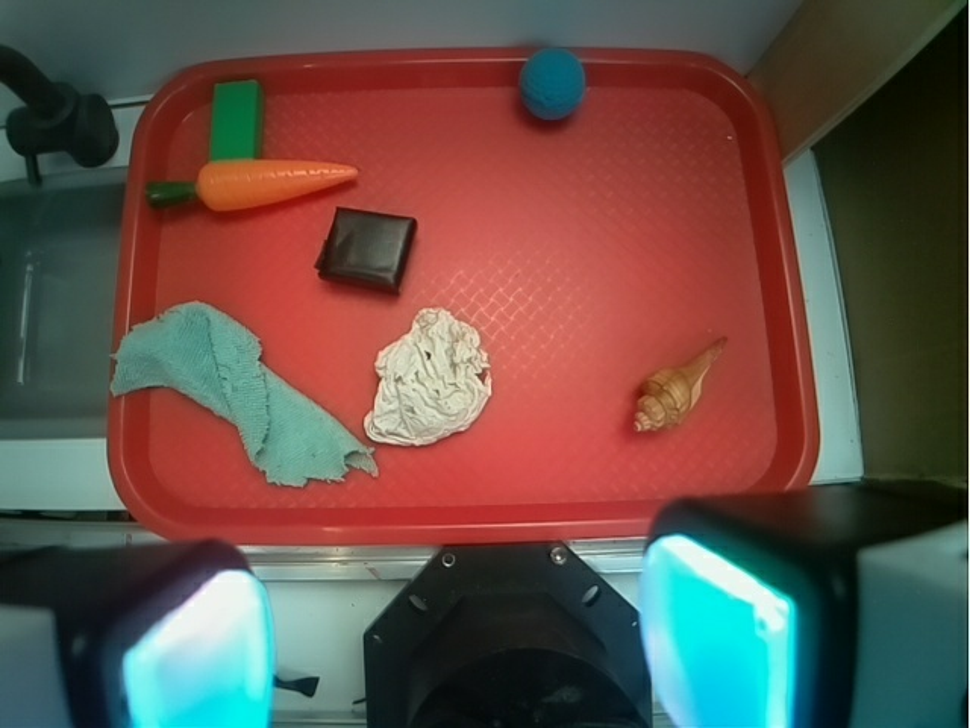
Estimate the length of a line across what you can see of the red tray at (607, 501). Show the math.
Real size ≈ 40.2 cm
Opposite edges: (117, 304), (799, 287)
Size in pixels = sqrt((799 - 117)^2 + (304 - 287)^2) = 682 px
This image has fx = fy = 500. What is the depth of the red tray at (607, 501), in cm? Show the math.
Depth = focal length * real size / size in pixels = 500 * 40.2 / 682 = 29.5 cm
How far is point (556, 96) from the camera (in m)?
0.296
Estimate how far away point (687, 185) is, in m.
0.312
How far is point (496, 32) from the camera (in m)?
0.303
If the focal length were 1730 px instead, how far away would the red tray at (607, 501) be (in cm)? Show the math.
Depth = focal length * real size / size in pixels = 1730 * 40.2 / 682 = 102.0 cm
